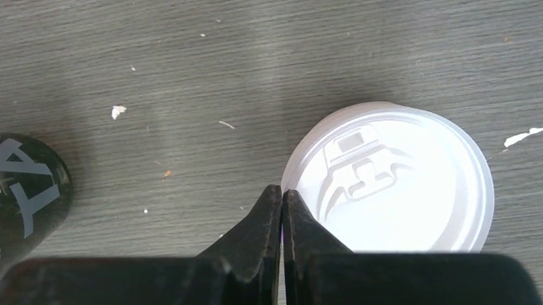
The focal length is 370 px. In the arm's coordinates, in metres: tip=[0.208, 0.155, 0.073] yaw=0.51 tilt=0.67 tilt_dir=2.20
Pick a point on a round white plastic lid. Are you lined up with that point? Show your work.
Round white plastic lid: pixel (389, 174)
Where the gripper would land if lowered straight down: (294, 161)
Offset right in the image ≈ 0.048 m
Offset up in the image ≈ 0.004 m
Image right, in the arm's axes = (cos(yaw), sin(yaw)) = (cos(0.51), sin(0.51)) = (0.873, 0.488)
Image up, in the arm's axes = (-sin(yaw), cos(yaw)) = (-0.488, 0.873)
Move = offset right · image right + offset up · image up = 0.048 · (0.873, 0.488) + 0.004 · (-0.488, 0.873) = (0.040, 0.027) m
Target = tip + move = (0.208, 0.155) + (0.040, 0.027) = (0.248, 0.182) m
Distance to move = √(0.040² + 0.027²) = 0.048 m
Lined up (within 0.02 m)? 0.048 ≥ 0.02, so no
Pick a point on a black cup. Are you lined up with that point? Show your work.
Black cup: pixel (3, 186)
Where the gripper would land if lowered straight down: (294, 161)
Offset right in the image ≈ -0.127 m
Offset up in the image ≈ 0.000 m
Image right, in the arm's axes = (cos(yaw), sin(yaw)) = (cos(0.51), sin(0.51)) = (0.873, 0.488)
Image up, in the arm's axes = (-sin(yaw), cos(yaw)) = (-0.488, 0.873)
Move = offset right · image right + offset up · image up = -0.127 · (0.873, 0.488) + 0.000 · (-0.488, 0.873) = (-0.111, -0.062) m
Target = tip + move = (0.208, 0.155) + (-0.111, -0.062) = (0.097, 0.093) m
Distance to move = √((-0.111)² + (-0.062)²) = 0.127 m
Lined up (within 0.02 m)? 0.127 ≥ 0.02, so no
